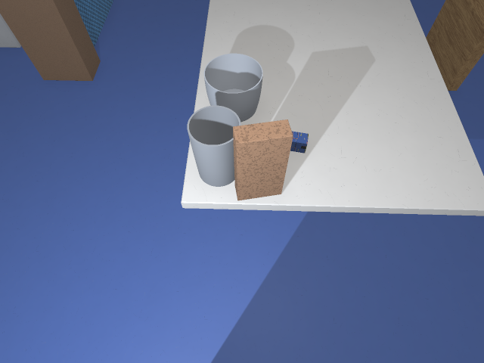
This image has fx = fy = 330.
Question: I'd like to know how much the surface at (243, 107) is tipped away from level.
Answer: About 85 deg.

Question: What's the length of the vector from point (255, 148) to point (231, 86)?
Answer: About 0.388 m.

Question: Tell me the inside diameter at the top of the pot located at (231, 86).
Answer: About 0.137 m.

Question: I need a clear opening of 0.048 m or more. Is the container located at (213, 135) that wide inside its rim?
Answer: Yep.

